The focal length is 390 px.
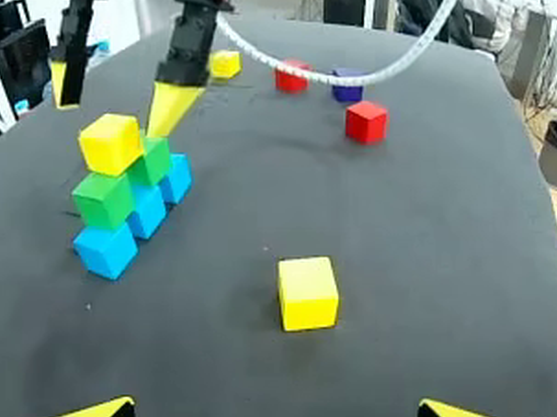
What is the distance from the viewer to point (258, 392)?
19.1cm

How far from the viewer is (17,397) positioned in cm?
18.0

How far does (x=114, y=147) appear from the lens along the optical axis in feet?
0.765

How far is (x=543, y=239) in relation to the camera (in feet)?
0.910

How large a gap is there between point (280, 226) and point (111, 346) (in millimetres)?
147

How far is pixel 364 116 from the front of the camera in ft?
1.179

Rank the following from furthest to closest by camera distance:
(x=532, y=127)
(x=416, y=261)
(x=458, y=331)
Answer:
(x=532, y=127)
(x=416, y=261)
(x=458, y=331)

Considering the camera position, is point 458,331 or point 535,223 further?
point 535,223

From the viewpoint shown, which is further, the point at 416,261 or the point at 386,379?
the point at 416,261

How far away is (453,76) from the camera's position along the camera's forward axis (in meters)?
0.543

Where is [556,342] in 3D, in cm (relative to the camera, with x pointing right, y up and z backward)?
(19.1, -8.4, -20.3)

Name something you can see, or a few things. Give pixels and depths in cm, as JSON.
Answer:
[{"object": "loose yellow cube", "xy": [307, 293], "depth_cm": 20.6}]

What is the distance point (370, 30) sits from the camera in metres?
0.714

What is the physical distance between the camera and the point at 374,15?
7.664ft

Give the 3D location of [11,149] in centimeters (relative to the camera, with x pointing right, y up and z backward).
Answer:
(-34.3, 8.9, -41.5)

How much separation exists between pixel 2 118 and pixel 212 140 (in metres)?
1.577

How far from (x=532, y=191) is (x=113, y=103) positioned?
1.675 ft

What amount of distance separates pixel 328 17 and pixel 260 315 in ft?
8.142
